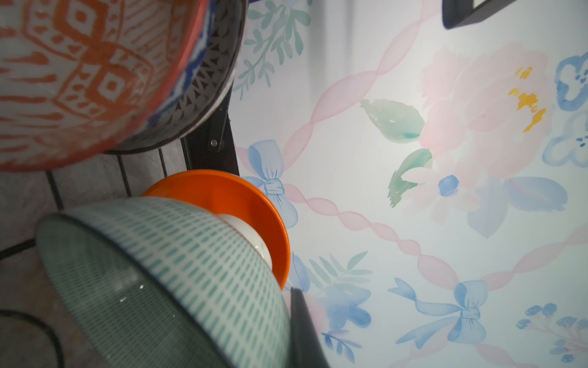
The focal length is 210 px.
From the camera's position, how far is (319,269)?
1.218 ft

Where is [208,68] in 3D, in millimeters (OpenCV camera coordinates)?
(-27, -42, 80)

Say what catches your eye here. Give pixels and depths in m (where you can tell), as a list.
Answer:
- mint green bowl [191, 270]
- orange bowl [241, 193]: 0.136 m

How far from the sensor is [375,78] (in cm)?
26.0

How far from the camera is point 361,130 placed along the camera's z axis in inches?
11.17

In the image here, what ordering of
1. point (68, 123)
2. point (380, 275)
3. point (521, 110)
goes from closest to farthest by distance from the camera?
point (68, 123), point (521, 110), point (380, 275)

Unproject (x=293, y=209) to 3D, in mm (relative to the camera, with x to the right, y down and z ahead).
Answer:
(23, 38, 335)

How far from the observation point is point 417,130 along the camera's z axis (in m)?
0.276

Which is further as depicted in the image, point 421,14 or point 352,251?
point 352,251

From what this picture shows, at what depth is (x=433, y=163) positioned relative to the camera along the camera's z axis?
28.9 cm

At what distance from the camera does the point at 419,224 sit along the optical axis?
32.2 centimetres

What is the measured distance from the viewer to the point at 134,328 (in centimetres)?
10.2

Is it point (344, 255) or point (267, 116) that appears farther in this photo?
point (344, 255)

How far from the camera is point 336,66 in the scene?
0.260 metres

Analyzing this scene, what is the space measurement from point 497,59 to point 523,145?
0.112m

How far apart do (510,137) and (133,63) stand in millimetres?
407

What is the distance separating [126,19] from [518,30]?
0.375m

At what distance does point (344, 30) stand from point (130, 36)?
0.239 meters
